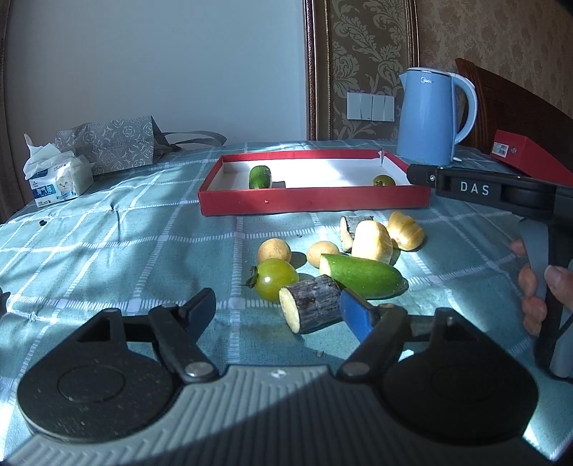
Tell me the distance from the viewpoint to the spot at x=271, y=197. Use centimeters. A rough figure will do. 32 centimeters.
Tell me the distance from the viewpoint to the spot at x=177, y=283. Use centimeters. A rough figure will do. 22 centimeters.
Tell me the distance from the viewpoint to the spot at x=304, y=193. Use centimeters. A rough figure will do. 32 centimeters.
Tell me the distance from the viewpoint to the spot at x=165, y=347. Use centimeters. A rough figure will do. 7 centimeters.
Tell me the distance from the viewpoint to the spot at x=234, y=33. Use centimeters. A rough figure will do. 66 centimeters.
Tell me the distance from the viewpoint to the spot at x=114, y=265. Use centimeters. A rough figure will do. 24 centimeters.
